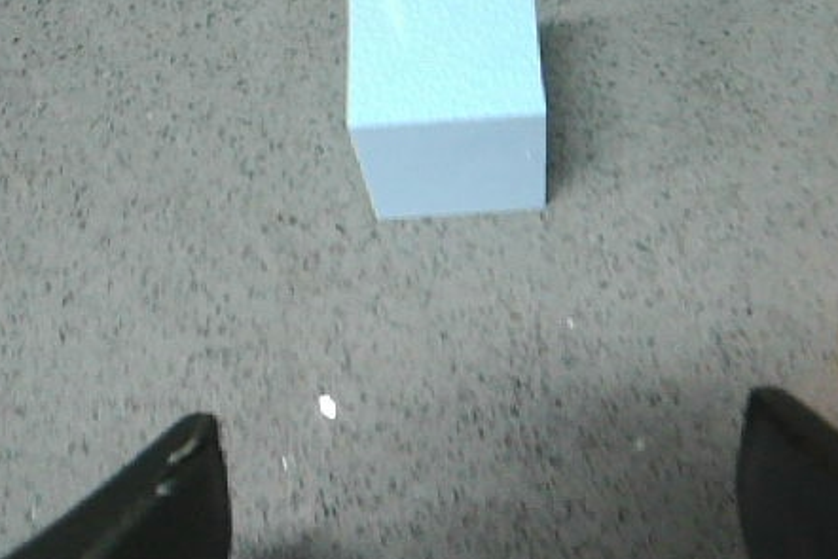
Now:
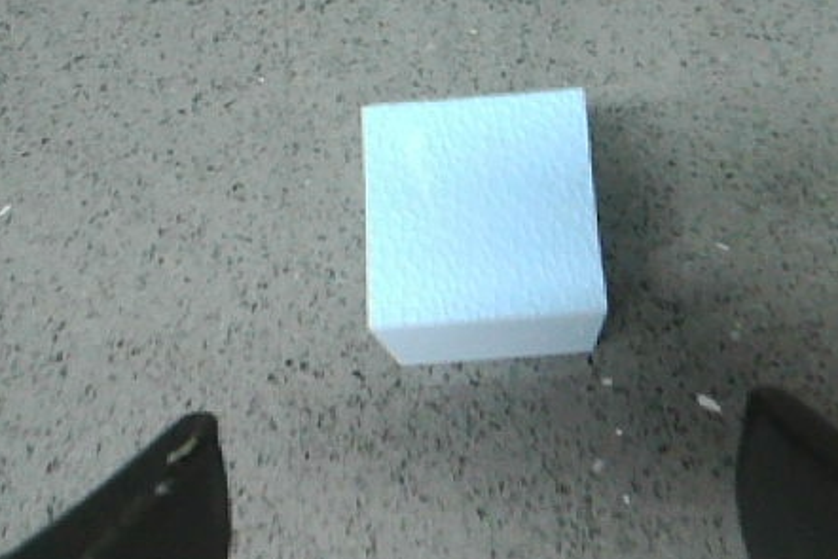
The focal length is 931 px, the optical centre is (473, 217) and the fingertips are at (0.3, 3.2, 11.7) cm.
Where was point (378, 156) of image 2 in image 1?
[360, 4]
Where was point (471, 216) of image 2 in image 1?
[434, 46]
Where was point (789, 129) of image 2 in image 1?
[713, 38]
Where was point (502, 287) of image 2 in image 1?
[458, 95]
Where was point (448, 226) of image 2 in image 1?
[415, 53]
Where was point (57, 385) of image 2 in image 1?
[77, 234]
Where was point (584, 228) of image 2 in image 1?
[528, 54]
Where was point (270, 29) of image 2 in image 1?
out of view
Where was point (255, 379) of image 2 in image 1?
[249, 230]
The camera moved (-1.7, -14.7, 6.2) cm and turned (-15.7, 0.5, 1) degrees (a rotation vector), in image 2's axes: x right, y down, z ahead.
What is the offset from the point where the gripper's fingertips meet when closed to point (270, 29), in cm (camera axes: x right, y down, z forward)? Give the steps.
Match in image 1: out of view, so can't triangulate
Estimated depth ~ 28.0 cm
Right of the camera = (x - centre x) * depth / focal length = (270 - 473) * 28.0 / 931 = -6.1 cm
Down from the camera = (y - centre y) * depth / focal length = (29 - 217) * 28.0 / 931 = -5.7 cm
From the fingertips = (right, down, depth) - fingertips = (-6.1, -5.7, 28.0) - (0.3, 3.2, 11.7) = (-6.4, -8.9, 16.3) cm
Between the fingers? no
